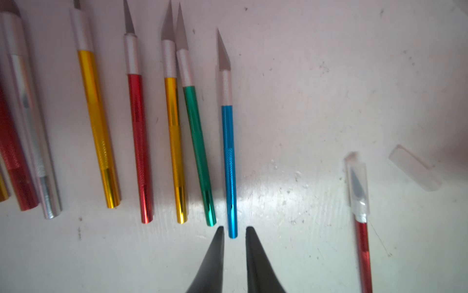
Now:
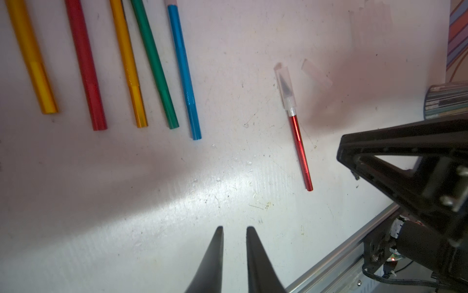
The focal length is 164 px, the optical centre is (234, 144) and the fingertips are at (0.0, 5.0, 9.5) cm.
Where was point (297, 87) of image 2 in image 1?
[376, 181]
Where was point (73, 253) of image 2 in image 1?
out of view
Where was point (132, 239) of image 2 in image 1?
out of view
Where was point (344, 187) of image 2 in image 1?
out of view
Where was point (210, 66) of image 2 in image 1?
[260, 159]
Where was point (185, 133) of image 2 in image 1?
[222, 230]
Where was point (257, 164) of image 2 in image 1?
[299, 264]
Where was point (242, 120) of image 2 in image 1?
[288, 216]
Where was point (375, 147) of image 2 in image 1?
out of view
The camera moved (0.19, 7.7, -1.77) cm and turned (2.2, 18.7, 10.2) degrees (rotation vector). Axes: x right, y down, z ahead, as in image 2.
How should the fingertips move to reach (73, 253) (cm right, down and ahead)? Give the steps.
Match in image 1: out of view, so can't triangulate
Estimated depth ≈ 10.9 cm
Right of the camera ≈ -10.8 cm
Down from the camera ≈ 6.8 cm
From the fingertips = (right, down, depth) - fingertips = (-10.8, 6.8, 10.9) - (0.0, 5.0, 9.5) = (-10.8, 1.8, 1.4) cm
Between the fingers? no
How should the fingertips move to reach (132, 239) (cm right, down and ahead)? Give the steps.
Match in image 1: out of view, so can't triangulate
Estimated depth ≈ 12.5 cm
Right of the camera ≈ -7.8 cm
Down from the camera ≈ 6.8 cm
From the fingertips = (right, down, depth) - fingertips = (-7.8, 6.8, 12.5) - (0.0, 5.0, 9.5) = (-7.8, 1.8, 3.0) cm
Between the fingers? no
